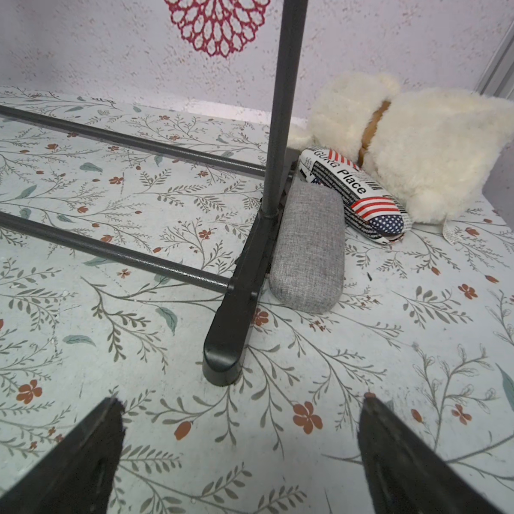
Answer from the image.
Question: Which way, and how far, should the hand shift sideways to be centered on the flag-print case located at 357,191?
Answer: right 12.6cm

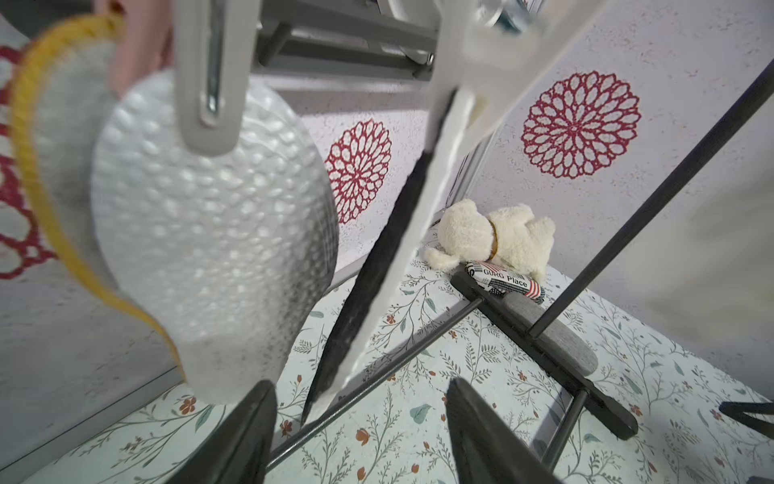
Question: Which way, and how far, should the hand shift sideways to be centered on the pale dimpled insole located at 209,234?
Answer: left 4.8cm

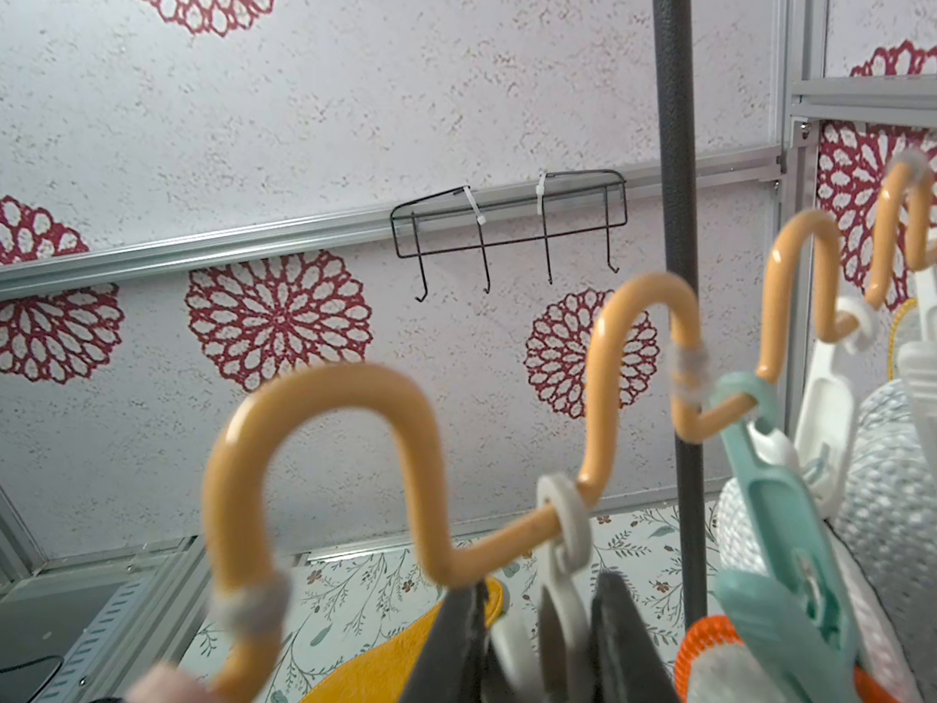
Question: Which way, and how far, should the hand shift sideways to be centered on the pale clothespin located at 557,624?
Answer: right 0.3cm

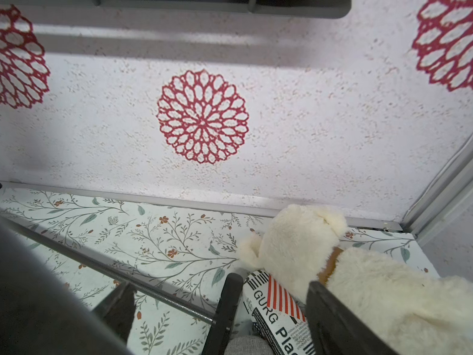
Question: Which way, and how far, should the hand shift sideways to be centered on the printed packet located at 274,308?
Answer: right 7.1cm

